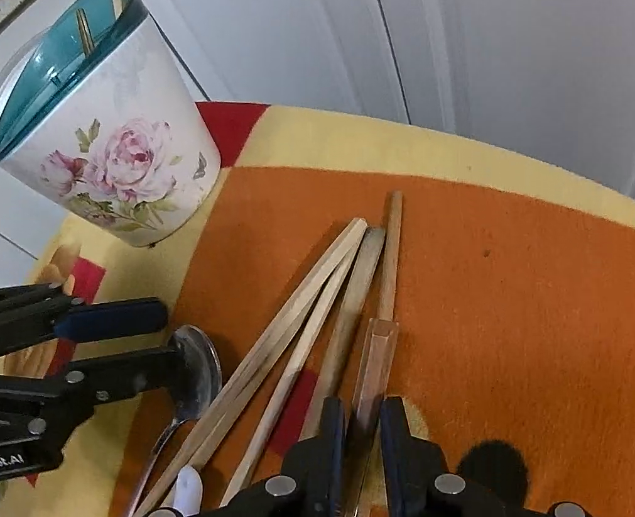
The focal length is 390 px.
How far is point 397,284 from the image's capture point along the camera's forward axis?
15.6 cm

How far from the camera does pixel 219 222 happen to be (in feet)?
0.708

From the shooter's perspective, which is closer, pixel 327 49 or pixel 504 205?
pixel 504 205

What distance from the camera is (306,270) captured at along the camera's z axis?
0.579 ft

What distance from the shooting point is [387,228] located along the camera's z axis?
6.65 inches

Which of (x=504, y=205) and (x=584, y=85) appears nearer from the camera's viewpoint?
(x=504, y=205)

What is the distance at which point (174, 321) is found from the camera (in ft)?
0.629

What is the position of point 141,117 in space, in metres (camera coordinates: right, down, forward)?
(-0.088, -0.072, 0.170)

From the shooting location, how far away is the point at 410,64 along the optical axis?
1.577ft

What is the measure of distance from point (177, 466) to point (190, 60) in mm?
762

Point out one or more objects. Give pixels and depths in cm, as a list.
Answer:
- brown square-ended chopstick (379, 355): 13.2 cm

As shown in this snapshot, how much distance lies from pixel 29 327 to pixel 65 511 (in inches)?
4.54

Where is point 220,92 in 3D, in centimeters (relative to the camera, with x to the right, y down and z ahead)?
(-20.7, -35.2, 74.9)

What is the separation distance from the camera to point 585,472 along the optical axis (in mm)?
93

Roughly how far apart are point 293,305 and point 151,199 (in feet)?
0.352

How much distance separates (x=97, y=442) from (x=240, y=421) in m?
0.100

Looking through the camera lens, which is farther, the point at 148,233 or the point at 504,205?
the point at 148,233

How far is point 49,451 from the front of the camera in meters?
0.096
